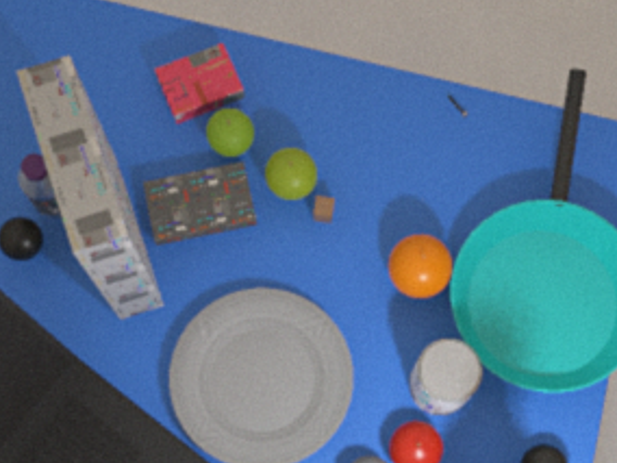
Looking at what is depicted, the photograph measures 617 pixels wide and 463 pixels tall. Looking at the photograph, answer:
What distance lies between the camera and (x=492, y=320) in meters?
1.410

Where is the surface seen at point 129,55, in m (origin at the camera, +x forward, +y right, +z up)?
(1.516, -0.230, 0.226)

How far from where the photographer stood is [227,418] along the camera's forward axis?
137.4 centimetres

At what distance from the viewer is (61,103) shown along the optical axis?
1.175m

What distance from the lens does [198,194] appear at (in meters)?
1.437

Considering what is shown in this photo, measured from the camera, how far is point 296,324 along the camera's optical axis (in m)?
1.402

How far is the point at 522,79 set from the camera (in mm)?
2519

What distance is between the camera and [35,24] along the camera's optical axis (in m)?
1.528

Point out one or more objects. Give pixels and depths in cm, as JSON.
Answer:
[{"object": "box", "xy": [198, 203], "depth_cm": 143.4}, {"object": "pan", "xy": [550, 283], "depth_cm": 142.4}]

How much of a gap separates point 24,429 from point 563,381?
646 millimetres

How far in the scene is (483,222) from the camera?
1404 mm

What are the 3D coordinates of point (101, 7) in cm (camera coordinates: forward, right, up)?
(153.6, -26.9, 29.0)
